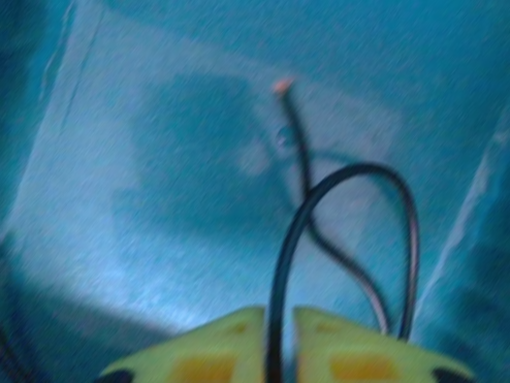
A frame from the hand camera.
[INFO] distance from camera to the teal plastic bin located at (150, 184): 11.4 centimeters
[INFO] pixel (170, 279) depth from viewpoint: 12.0 centimeters
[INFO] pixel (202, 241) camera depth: 11.9 centimeters
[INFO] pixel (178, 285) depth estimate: 12.1 centimeters
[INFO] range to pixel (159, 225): 11.6 centimeters
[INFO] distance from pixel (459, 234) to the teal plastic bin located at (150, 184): 9.9 centimeters
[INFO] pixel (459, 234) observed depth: 12.9 centimeters
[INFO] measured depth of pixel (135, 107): 10.9 centimeters
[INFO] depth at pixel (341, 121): 11.8 centimeters
